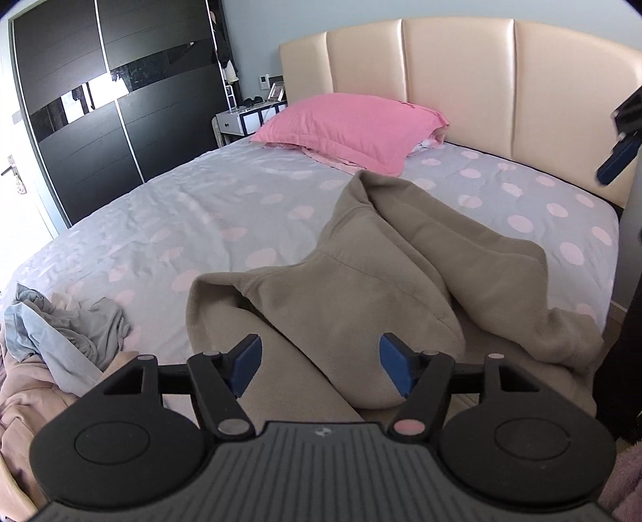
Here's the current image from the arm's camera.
Q1. Guess how far the headboard seen at [461, 80] is from the lens.
a) 1239 millimetres
b) 862 millimetres
A1. b

Q2. If I'm looking through this camera, how far away is the beige hoodie seen at [380, 289]?
a) 198 millimetres
b) 702 millimetres
c) 373 millimetres
d) 1321 millimetres
A2. c

Q3. From this vantage point, how far off is the pink pillow seen at [352, 129]?
a) 958 millimetres
b) 461 millimetres
A3. a

Q4. In three-dimensional space, how far apart are the dark wardrobe seen at [100, 121] and the pink pillow seen at [352, 129]?
a) 2939 millimetres
b) 1975 millimetres
A4. b

Q5. How far is the point at [555, 206] away from the beige hoodie seen at [380, 289]?
a) 1410 millimetres
b) 662 millimetres
A5. b

Q6. From where this photo was taken, how far away is the dark wardrobe seen at [100, 121]?
a) 1086 millimetres
b) 1564 millimetres
c) 755 millimetres
A6. b

Q7. Measure how far the point at [311, 50] and the headboard seen at [461, 80] are from each other.
a) 864 millimetres
b) 222 millimetres
c) 438 millimetres
d) 113 millimetres
A7. a

